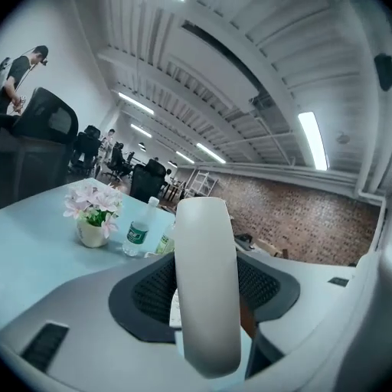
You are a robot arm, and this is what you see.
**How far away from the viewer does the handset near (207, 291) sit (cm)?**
About 7.5 cm.

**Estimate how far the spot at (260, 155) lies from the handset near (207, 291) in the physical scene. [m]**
About 4.295 m.

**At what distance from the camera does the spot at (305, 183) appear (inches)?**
About 83.0 in.

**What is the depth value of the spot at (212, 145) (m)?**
About 4.617 m.

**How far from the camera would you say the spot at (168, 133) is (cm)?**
About 488.9 cm.

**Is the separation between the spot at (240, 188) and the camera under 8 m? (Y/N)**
Y.

